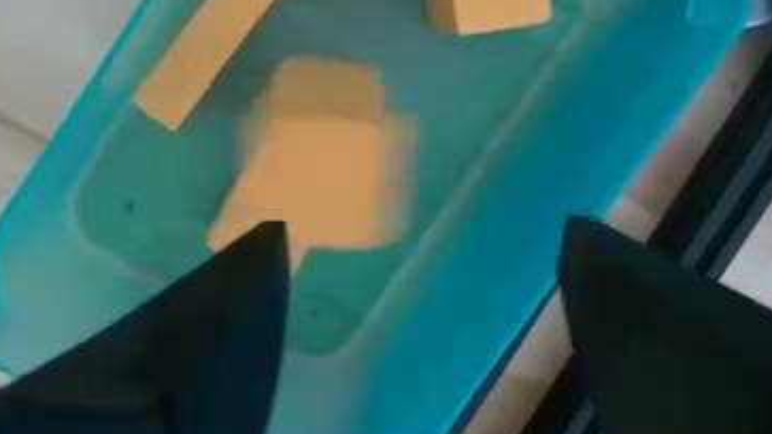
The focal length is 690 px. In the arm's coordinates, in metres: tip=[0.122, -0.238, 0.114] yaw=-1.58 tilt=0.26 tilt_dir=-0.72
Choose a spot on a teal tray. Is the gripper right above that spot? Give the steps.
Teal tray: pixel (96, 205)
Where the gripper would land: (340, 144)
Error right in the picture ≈ -0.075 m
Error up in the picture ≈ -0.024 m
Picture right, in the arm's axes = (cos(yaw), sin(yaw)) = (cos(-1.58), sin(-1.58)) = (-0.009, -1.000)
Picture up, in the arm's axes = (-sin(yaw), cos(yaw)) = (1.000, -0.009)
Move = error right × picture right + error up × picture up = -0.075 × (-0.009, -1.000) + (-0.024) × (1.000, -0.009) = (-0.023, 0.075) m
Target = tip + move = (0.122, -0.238) + (-0.023, 0.075) = (0.099, -0.163) m
Length of the move = √((-0.023)² + 0.075²) = 0.078 m
Lined up (within 0.02 m)? 0.078 ≥ 0.02, so no
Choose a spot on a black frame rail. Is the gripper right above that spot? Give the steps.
Black frame rail: pixel (734, 149)
Where the gripper would land: (340, 144)
Error right in the picture ≈ 0.151 m
Error up in the picture ≈ -0.012 m
Picture right, in the arm's axes = (cos(yaw), sin(yaw)) = (cos(-1.58), sin(-1.58)) = (-0.009, -1.000)
Picture up, in the arm's axes = (-sin(yaw), cos(yaw)) = (1.000, -0.009)
Move = error right × picture right + error up × picture up = 0.151 × (-0.009, -1.000) + (-0.012) × (1.000, -0.009) = (-0.013, -0.151) m
Target = tip + move = (0.122, -0.238) + (-0.013, -0.151) = (0.109, -0.389) m
Length of the move = √((-0.013)² + (-0.151)²) = 0.152 m
Lined up (within 0.02 m)? 0.152 ≥ 0.02, so no
